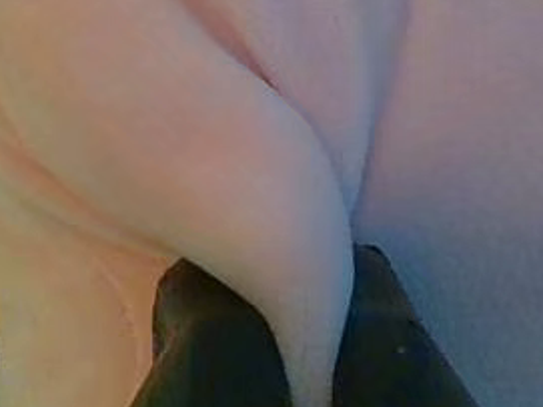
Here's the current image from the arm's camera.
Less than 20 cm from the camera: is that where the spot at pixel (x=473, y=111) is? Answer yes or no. yes
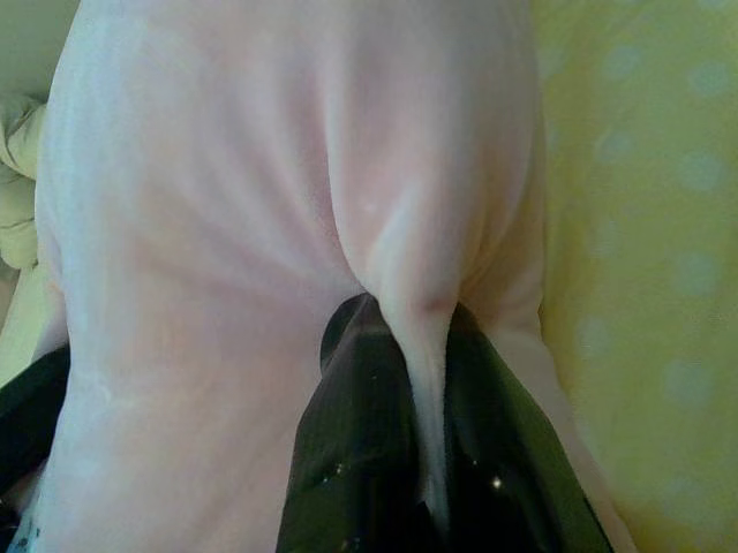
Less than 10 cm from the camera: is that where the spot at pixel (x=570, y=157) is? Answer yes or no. no
